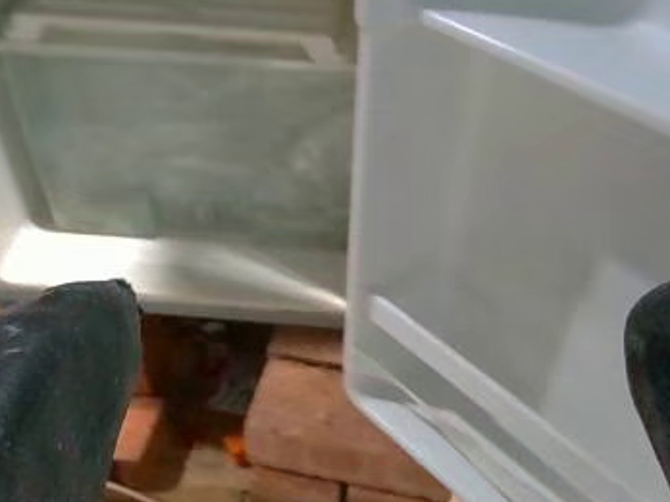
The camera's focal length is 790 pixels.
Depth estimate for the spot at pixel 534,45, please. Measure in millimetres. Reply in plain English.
Somewhere near 378 mm.
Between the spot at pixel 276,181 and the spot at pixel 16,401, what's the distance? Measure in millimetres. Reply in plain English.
I'd say 719 mm.
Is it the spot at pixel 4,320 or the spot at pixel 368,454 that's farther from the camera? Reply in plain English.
The spot at pixel 368,454 is the farther one.
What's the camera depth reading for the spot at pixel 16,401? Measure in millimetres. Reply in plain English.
Looks like 65 mm.
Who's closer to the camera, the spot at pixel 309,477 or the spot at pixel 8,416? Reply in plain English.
The spot at pixel 8,416, it seems.
